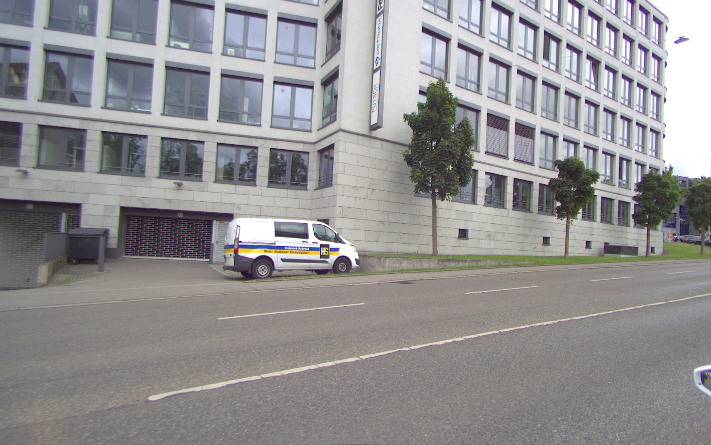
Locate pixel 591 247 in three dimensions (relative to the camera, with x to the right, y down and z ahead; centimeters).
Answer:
(1838, 170, 2877)

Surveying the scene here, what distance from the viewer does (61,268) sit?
13.9 m

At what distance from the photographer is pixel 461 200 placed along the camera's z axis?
21548 millimetres

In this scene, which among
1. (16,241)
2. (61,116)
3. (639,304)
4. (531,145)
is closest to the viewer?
(639,304)

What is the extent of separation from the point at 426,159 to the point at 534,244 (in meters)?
13.1

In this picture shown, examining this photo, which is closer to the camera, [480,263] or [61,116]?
[480,263]

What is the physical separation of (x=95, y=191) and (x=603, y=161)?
120 feet

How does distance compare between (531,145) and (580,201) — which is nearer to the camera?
(580,201)

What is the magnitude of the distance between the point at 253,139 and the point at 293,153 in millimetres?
3148

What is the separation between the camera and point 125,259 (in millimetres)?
16621

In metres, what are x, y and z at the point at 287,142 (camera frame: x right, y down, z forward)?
(-3.81, -4.30, 19.73)

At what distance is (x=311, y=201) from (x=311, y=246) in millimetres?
6955

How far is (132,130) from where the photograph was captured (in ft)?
59.6

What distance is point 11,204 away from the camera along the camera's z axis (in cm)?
1744

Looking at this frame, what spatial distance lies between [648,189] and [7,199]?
40.2 metres

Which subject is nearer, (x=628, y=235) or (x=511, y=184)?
(x=511, y=184)

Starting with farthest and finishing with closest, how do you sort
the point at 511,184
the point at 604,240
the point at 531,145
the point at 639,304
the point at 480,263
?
the point at 604,240
the point at 511,184
the point at 531,145
the point at 480,263
the point at 639,304

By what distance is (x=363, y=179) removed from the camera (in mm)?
18027

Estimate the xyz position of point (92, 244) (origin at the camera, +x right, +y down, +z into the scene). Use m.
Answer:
(-11.43, 0.80, 15.66)

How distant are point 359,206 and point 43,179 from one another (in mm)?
15094

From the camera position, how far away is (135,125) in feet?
59.8

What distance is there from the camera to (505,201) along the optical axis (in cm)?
2353

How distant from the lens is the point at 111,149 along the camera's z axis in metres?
19.5
